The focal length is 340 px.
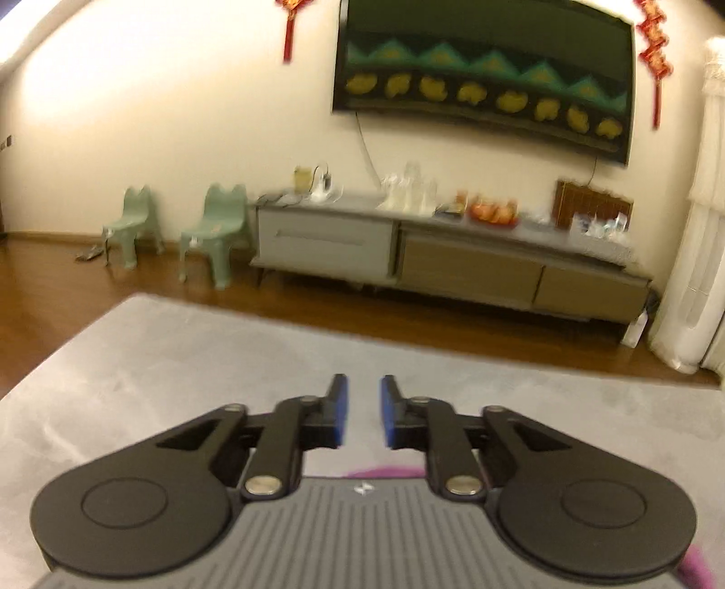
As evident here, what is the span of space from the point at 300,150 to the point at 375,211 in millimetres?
588

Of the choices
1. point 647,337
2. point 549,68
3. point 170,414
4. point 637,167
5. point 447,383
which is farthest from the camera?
point 647,337

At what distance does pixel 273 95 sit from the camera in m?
1.42

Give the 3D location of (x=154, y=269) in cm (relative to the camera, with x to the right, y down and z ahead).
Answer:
(-129.5, -24.3, 179.8)

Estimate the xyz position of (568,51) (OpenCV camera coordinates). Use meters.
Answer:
(0.891, -1.123, 0.949)

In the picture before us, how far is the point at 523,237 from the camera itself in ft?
3.94

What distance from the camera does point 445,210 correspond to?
136.8 centimetres

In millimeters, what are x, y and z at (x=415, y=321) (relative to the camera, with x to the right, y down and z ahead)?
(216, 54, 1437)

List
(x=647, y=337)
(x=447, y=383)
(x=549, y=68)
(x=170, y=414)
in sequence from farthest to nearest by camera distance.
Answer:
(x=647, y=337)
(x=549, y=68)
(x=447, y=383)
(x=170, y=414)

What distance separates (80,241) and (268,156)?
6.577 feet

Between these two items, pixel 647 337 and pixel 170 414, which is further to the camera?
pixel 647 337

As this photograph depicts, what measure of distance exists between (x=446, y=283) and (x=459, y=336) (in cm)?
23.7

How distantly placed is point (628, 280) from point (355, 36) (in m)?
1.58

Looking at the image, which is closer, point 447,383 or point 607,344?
point 447,383

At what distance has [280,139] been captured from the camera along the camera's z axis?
1.53m

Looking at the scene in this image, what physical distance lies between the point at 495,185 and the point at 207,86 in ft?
5.31

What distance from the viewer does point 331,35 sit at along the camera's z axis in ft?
4.04

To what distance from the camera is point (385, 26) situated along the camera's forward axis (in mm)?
1095

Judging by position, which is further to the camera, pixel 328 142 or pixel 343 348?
pixel 328 142

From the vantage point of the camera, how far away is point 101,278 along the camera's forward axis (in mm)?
1694

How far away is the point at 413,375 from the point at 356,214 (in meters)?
0.96

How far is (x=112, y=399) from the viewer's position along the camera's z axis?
349mm

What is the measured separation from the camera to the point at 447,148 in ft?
4.60
